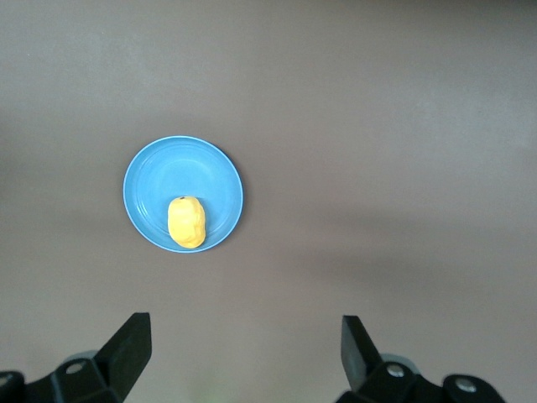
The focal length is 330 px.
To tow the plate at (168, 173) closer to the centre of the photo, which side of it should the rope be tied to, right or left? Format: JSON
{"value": "right"}

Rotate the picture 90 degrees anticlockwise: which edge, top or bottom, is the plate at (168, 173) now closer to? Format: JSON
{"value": "bottom"}

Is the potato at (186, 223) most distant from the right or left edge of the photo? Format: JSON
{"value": "right"}

